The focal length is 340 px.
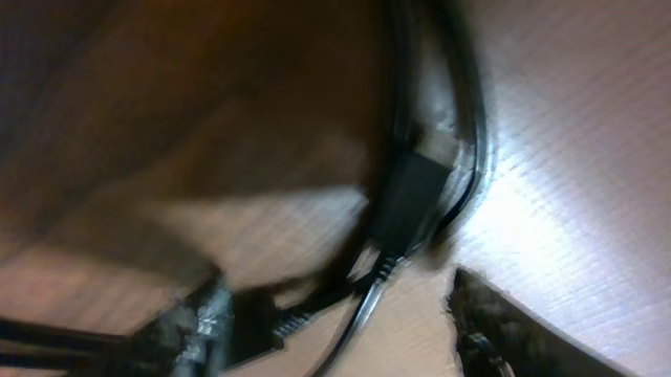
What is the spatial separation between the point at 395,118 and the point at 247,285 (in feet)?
0.202

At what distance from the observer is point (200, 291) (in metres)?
0.083

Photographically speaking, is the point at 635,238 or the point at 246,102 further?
the point at 635,238

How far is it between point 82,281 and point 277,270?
0.167 ft

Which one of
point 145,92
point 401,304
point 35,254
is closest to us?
point 145,92

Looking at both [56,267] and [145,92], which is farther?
[56,267]

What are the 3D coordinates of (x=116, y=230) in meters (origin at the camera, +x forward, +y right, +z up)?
(0.079, -0.050, -0.010)

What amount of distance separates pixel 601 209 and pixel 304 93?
86 mm

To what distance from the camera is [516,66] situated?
64mm

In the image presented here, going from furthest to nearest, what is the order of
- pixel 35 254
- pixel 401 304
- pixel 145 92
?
1. pixel 401 304
2. pixel 35 254
3. pixel 145 92

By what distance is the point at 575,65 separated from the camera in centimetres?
6.5

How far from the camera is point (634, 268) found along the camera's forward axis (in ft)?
0.357

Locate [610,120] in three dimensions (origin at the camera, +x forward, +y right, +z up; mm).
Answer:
(74, 61, 14)

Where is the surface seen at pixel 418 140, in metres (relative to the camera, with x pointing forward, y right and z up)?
(0.070, 0.018, 0.009)

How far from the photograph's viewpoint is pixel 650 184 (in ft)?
0.284

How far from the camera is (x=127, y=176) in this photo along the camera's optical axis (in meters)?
0.071

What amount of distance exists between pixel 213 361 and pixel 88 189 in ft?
0.163

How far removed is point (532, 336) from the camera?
60 millimetres

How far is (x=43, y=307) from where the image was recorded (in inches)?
3.67

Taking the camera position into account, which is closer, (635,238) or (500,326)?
(500,326)

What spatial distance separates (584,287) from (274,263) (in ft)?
0.339

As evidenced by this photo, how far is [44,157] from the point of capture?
6.6cm
